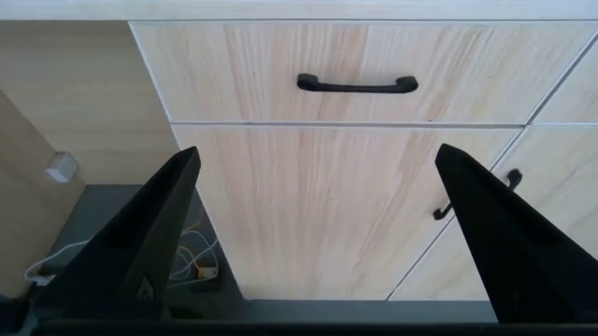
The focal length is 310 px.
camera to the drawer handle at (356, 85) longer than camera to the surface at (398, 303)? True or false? false
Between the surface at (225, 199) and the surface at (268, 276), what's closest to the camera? the surface at (225, 199)
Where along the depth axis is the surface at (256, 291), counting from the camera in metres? 0.954 m
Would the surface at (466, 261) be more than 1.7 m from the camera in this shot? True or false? false
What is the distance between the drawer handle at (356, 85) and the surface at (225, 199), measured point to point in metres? 0.328 m
